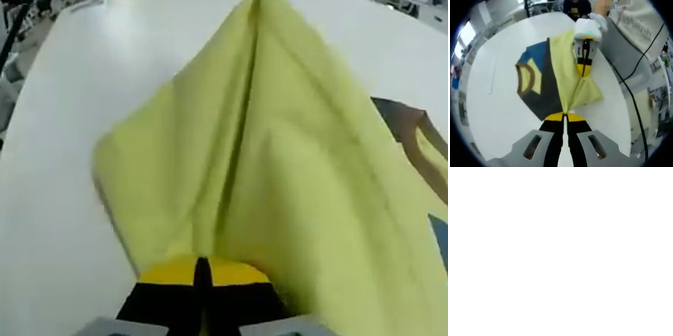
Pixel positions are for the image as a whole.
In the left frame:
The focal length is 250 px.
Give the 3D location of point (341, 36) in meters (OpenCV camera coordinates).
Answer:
(0.208, -0.221, 0.359)

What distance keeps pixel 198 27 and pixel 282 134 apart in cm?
36.2

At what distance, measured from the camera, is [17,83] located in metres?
0.931

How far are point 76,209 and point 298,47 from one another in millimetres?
168

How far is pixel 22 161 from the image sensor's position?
7.06 inches

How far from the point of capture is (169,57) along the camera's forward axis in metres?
0.302

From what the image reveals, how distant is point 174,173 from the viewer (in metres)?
0.135

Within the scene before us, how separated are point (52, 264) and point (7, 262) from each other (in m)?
0.042

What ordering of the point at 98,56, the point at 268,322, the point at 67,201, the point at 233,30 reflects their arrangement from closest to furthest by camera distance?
the point at 268,322
the point at 233,30
the point at 67,201
the point at 98,56

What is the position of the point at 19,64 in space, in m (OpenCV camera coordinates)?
(-1.049, -0.515, 0.902)

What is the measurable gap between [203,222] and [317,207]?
0.186ft

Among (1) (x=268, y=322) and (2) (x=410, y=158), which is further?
(2) (x=410, y=158)

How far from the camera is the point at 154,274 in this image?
0.300ft

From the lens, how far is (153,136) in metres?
0.144

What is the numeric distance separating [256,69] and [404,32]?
0.592 meters

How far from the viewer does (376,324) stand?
0.279 ft

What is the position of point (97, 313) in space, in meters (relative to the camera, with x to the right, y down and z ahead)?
(-0.063, 0.077, 0.103)

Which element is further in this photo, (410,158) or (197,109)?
(410,158)

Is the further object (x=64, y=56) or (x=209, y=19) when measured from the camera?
(x=209, y=19)

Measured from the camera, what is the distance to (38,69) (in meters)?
0.335

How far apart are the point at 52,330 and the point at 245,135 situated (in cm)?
14.9

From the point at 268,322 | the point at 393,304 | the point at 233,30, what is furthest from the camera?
the point at 233,30

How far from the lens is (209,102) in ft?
0.423
